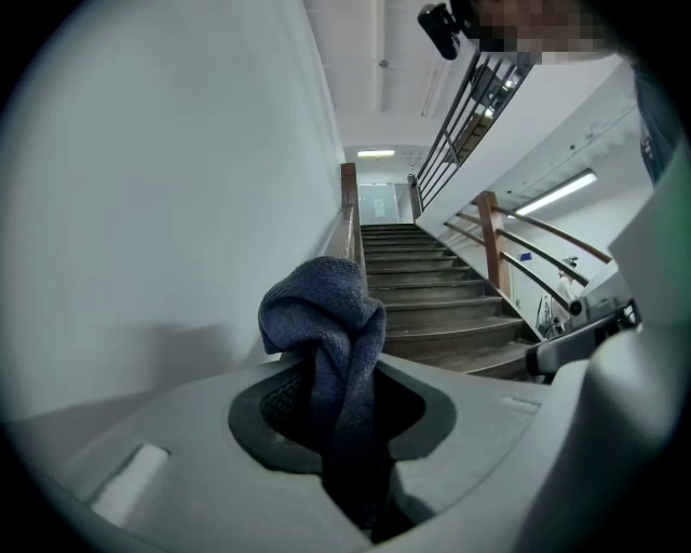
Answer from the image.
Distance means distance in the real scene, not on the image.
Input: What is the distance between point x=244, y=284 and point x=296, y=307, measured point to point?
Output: 10.2 cm
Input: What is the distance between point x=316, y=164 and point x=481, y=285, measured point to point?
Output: 172.5 cm
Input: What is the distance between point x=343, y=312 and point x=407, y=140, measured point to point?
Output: 534.3 cm
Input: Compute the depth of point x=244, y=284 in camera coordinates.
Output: 15.2 cm
